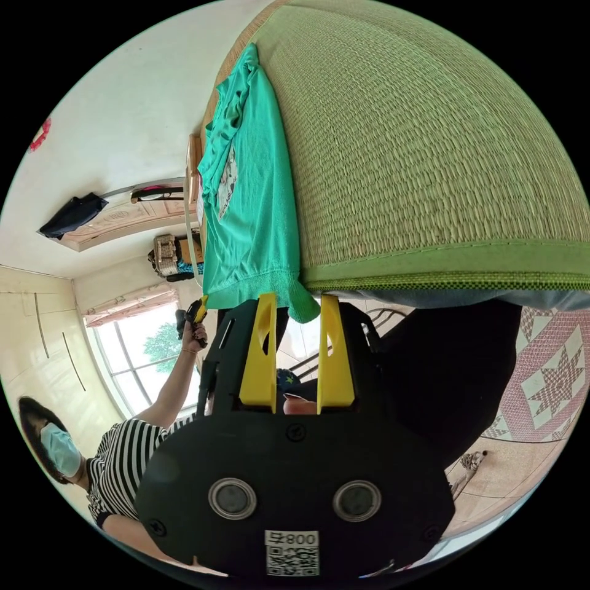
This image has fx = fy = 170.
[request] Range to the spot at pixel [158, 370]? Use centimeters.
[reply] About 285.7 centimeters.
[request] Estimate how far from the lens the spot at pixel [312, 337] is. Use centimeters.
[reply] I'd say 136.8 centimeters.
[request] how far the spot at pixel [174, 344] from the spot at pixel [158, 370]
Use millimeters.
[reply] Estimated: 754 millimeters.
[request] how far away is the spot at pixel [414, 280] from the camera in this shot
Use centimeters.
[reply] It's roughly 9.3 centimeters from the lens.
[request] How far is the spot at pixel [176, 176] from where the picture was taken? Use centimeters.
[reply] About 104.7 centimeters from the camera.
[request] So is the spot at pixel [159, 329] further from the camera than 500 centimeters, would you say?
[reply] Nope.
